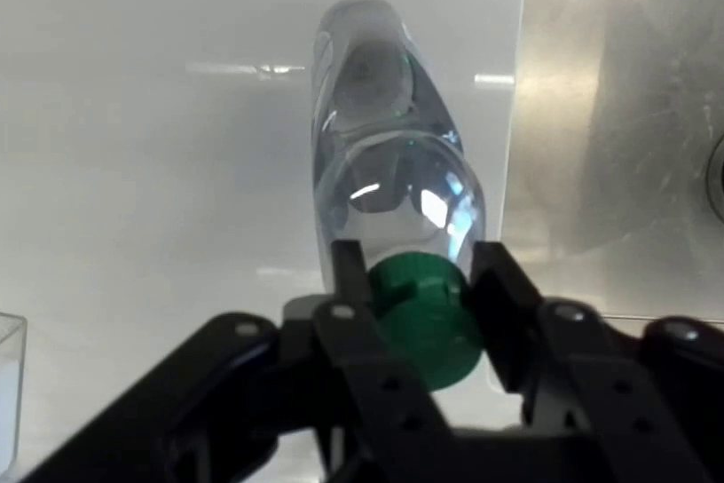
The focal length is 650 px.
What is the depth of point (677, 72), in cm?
55.9
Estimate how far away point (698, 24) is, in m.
0.55
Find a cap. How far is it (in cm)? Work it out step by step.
Location: (430, 344)
Endpoints: (407, 253), (446, 388)
Span in the image = sqrt((446 - 407)^2 + (388 - 253)^2) = 141 px
Physical span ≈ 3.5 cm
Depth = focal length * physical span / span in the image = 650 * 3.5 / 141 = 16.1 cm
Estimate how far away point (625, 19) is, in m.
0.55
